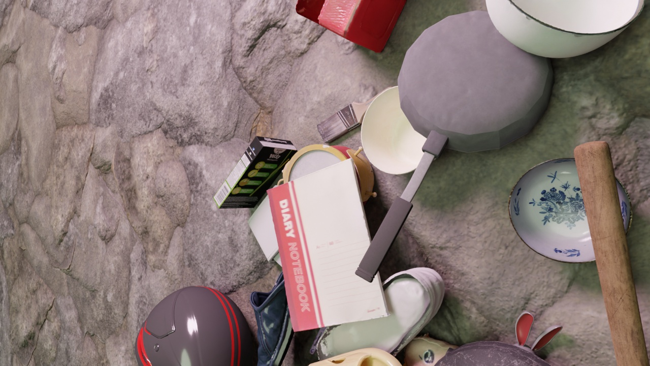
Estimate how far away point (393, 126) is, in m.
0.594
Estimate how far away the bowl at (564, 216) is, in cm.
50.4
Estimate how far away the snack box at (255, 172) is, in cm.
80.2
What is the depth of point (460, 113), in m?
0.513
